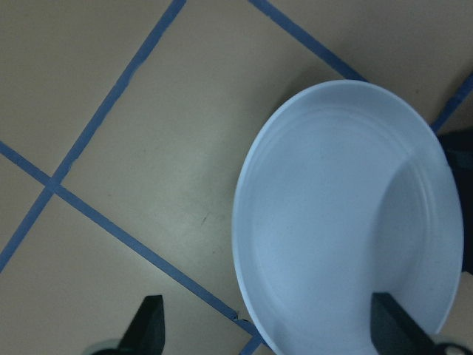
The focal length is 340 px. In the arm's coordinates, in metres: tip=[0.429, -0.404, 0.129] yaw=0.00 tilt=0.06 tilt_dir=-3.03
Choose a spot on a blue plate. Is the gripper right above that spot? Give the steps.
Blue plate: at (347, 222)
Going straight down, the gripper lands at: (264, 230)
Offset right in the image ≈ 0.071 m
Offset up in the image ≈ 0.002 m
Image right, in the arm's axes = (cos(yaw), sin(yaw)) = (cos(0.00), sin(0.00)) = (1.000, 0.000)
Image up, in the arm's axes = (-sin(yaw), cos(yaw)) = (0.000, 1.000)
Move = offset right × image right + offset up × image up = 0.071 × (1.000, 0.000) + 0.002 × (0.000, 1.000) = (0.071, 0.002) m
New position = tip + move = (0.429, -0.404) + (0.071, 0.002) = (0.500, -0.402) m
Length of the move = √(0.071² + 0.002²) = 0.071 m
Lined up (within 0.02 m)? 0.071 ≥ 0.02, so no
